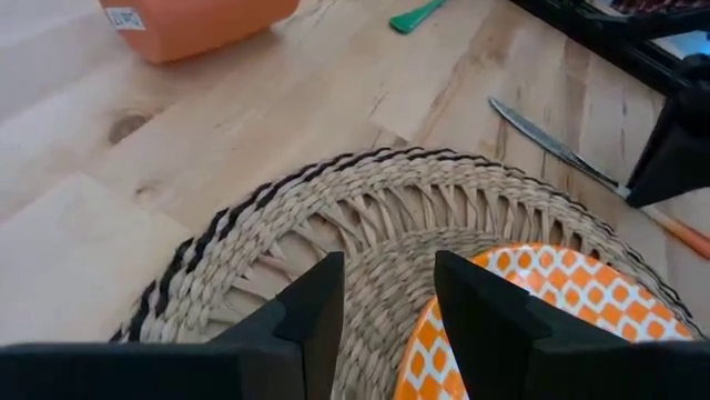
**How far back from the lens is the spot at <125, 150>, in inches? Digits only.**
7.6

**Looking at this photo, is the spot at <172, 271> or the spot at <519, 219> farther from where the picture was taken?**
spot at <519, 219>

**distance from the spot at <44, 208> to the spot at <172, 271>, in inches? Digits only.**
2.6

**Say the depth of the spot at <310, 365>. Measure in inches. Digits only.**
2.4

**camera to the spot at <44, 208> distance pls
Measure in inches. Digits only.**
6.5

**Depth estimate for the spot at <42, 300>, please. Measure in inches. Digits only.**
5.8

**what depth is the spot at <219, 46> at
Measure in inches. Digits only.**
9.5

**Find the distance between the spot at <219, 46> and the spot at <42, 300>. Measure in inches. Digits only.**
7.0

